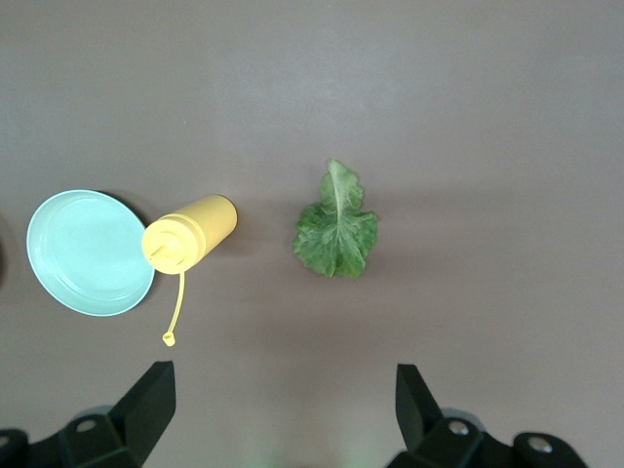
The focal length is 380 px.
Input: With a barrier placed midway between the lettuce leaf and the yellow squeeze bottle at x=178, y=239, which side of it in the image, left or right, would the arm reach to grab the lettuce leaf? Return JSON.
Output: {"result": "right"}
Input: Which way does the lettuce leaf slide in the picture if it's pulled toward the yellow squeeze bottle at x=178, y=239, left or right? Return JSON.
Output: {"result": "left"}
